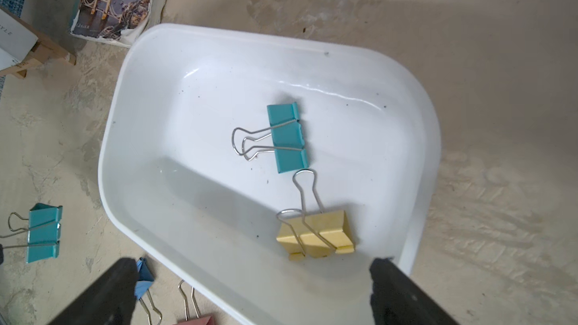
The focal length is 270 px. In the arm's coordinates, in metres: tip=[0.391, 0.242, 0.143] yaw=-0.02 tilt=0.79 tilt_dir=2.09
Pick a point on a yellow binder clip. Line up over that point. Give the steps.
Yellow binder clip: at (317, 234)
Spot straight below the gripper: (324, 229)
Error right in the picture ≈ -0.005 m
Error up in the picture ≈ -0.004 m
Picture right, in the arm's axes = (cos(yaw), sin(yaw)) = (cos(-0.02), sin(-0.02)) = (1.000, -0.020)
Picture up, in the arm's axes = (-sin(yaw), cos(yaw)) = (0.020, 1.000)
Move = error right × picture right + error up × picture up = -0.005 × (1.000, -0.020) + (-0.004) × (0.020, 1.000) = (-0.005, -0.004) m
New position = tip + move = (0.391, 0.242) + (-0.005, -0.004) = (0.386, 0.238) m
Length of the move = √((-0.005)² + (-0.004)²) = 0.006 m
Lined up already (within 0.02 m)? 0.006 < 0.02, so yes
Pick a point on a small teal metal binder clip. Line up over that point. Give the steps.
Small teal metal binder clip: at (285, 130)
Spot straight below the gripper: (324, 229)
Error right in the picture ≈ -0.030 m
Error up in the picture ≈ 0.068 m
Picture right, in the arm's axes = (cos(yaw), sin(yaw)) = (cos(-0.02), sin(-0.02)) = (1.000, -0.020)
Picture up, in the arm's axes = (-sin(yaw), cos(yaw)) = (0.020, 1.000)
Move = error right × picture right + error up × picture up = -0.030 × (1.000, -0.020) + 0.068 × (0.020, 1.000) = (-0.029, 0.069) m
New position = tip + move = (0.391, 0.242) + (-0.029, 0.069) = (0.362, 0.311) m
Length of the move = √((-0.029)² + 0.069²) = 0.075 m
Lined up already (within 0.02 m)? 0.075 ≥ 0.02, so no
